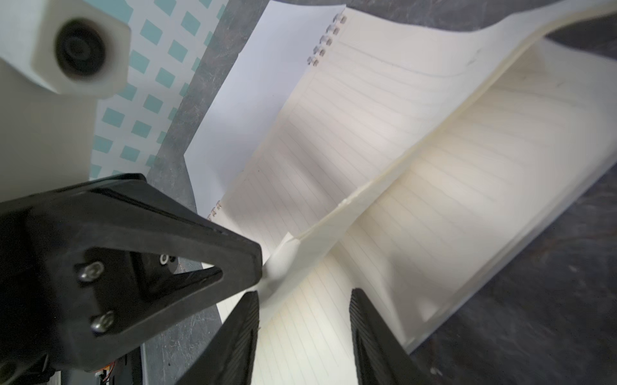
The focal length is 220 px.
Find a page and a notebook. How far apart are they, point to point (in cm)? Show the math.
Page: at (493, 177), depth ≈ 10.3 cm
Notebook: at (435, 141), depth ≈ 12.2 cm
Offset across the image ≈ 2.6 cm
Depth offset = 12.2 - 10.3 = 1.9 cm
Total distance = √(offset across the image² + depth offset²) = √(2.6² + 1.9²) = 3.2 cm
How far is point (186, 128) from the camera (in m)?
0.41
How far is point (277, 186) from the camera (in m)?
0.20
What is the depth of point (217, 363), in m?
0.06
